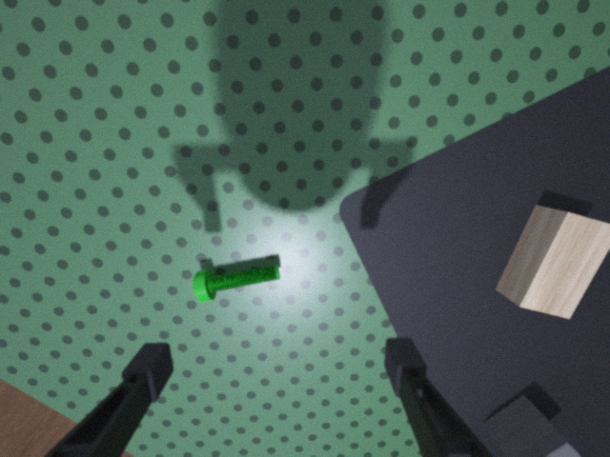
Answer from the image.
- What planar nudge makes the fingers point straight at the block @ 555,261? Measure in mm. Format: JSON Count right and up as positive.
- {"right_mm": 154, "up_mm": 13}
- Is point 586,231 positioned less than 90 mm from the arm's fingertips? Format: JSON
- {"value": false}
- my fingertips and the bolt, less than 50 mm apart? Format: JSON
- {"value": false}
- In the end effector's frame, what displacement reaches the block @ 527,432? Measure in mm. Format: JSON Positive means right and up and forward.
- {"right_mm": 165, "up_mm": -115, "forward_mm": 59}
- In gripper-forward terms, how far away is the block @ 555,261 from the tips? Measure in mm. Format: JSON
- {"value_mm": 60}
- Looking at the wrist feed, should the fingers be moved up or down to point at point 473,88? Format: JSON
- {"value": "up"}
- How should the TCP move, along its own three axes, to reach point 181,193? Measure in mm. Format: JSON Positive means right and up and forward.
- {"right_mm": -63, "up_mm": 49, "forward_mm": 79}
